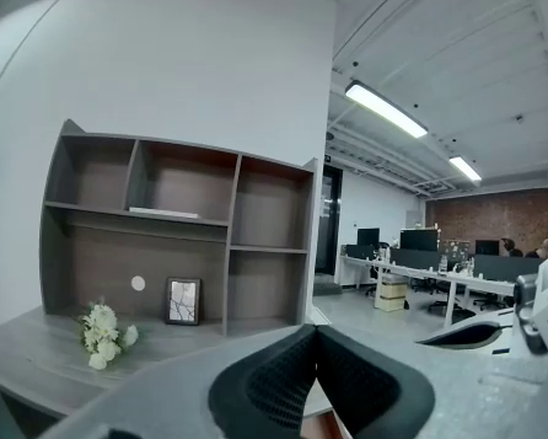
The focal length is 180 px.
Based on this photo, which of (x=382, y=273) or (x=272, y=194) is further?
(x=382, y=273)

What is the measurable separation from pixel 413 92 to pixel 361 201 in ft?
8.88

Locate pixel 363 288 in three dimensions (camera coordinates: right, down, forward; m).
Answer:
(2.071, 1.644, 3.847)

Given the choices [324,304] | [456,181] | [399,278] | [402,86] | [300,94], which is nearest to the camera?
[300,94]

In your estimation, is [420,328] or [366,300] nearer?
[420,328]

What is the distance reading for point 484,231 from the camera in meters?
2.73

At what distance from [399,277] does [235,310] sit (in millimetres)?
2843

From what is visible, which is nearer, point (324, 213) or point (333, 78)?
point (333, 78)

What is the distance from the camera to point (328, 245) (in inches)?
157.99

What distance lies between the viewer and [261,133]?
0.72 m

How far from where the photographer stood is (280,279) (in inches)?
27.63

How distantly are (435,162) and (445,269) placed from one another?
265.6 centimetres

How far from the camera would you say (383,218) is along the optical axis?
415.9 centimetres

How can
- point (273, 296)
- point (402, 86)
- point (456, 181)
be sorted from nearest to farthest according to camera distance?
point (273, 296), point (402, 86), point (456, 181)

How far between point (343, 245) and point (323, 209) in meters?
0.92

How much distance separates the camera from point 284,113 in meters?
0.75

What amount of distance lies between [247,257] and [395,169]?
14.431 feet

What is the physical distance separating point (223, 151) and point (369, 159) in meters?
3.94

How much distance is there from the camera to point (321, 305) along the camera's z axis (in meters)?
2.86

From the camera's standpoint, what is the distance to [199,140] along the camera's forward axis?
25.86 inches

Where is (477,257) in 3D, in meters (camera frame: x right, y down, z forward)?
(2.046, 0.361, 1.161)

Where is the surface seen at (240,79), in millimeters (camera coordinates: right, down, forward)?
(-165, -588, 704)

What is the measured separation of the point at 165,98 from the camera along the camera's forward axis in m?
0.63
